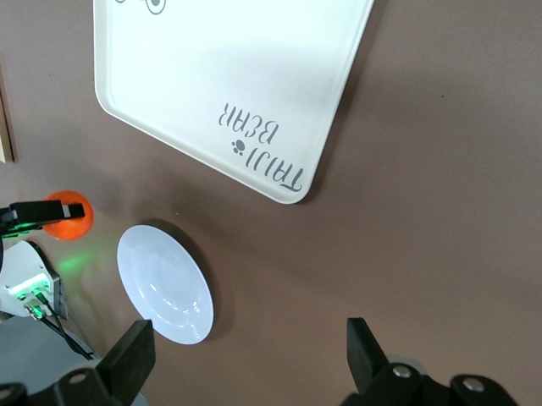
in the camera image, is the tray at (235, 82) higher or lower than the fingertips higher
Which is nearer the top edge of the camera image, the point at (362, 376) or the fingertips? the fingertips
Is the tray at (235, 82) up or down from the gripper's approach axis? up
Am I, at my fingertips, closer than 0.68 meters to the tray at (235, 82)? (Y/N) Y
